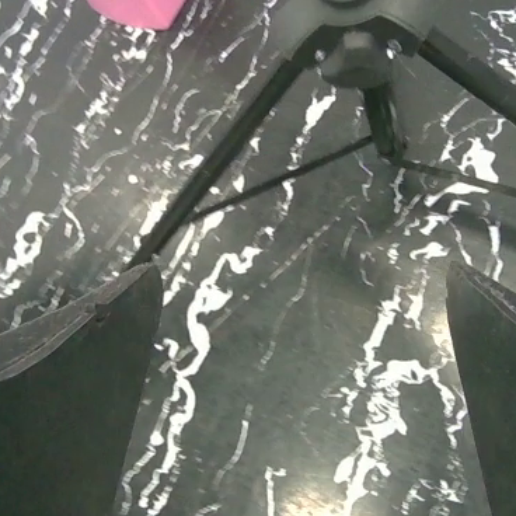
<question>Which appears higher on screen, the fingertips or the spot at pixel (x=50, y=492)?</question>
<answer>The fingertips.</answer>
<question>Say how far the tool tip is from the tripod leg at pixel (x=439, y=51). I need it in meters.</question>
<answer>Around 0.119 m.</answer>
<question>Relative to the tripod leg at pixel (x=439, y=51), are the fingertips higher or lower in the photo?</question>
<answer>Lower.</answer>
